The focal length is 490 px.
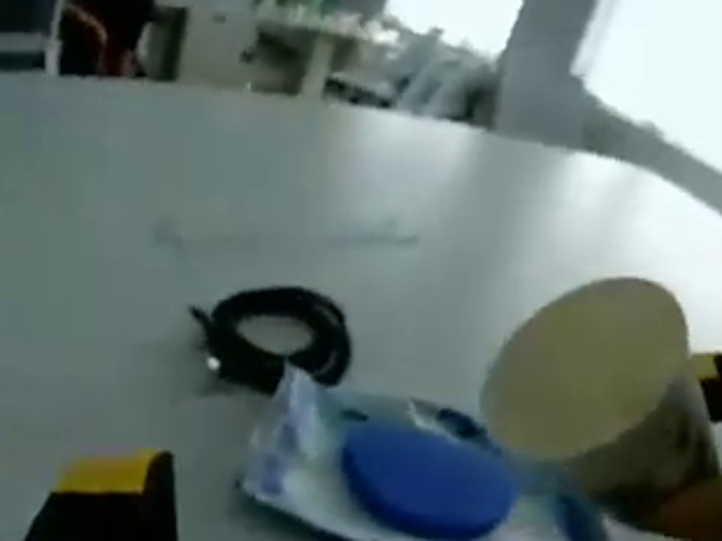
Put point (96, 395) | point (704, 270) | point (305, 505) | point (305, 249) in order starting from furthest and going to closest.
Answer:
point (704, 270), point (305, 249), point (96, 395), point (305, 505)

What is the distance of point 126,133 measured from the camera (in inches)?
24.32

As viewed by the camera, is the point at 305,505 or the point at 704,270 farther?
the point at 704,270

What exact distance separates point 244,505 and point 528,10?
3265 millimetres

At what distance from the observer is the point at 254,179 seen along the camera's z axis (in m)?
0.600

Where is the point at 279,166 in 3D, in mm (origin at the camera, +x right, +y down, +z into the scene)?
(-114, -140, 659)

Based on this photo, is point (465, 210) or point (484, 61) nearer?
point (465, 210)

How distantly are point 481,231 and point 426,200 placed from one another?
96 mm

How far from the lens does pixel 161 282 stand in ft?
1.242

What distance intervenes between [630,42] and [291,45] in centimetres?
265.5

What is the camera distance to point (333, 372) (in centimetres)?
34.0

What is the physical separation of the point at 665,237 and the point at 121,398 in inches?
41.03

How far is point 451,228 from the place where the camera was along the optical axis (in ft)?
2.068

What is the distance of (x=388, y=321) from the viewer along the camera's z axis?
0.420m

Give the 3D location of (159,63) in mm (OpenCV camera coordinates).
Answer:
(-1316, -1248, 2722)

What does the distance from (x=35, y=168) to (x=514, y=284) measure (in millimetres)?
571

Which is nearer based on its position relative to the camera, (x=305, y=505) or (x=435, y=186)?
(x=305, y=505)

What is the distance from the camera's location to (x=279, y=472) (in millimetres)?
248

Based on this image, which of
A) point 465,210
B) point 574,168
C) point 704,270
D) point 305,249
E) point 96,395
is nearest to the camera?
point 96,395

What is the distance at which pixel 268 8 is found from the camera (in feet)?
10.030

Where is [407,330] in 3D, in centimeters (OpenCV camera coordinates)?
(3.9, 5.1, 41.4)

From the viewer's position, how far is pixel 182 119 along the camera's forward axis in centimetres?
72.0

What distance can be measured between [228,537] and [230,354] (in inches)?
5.09
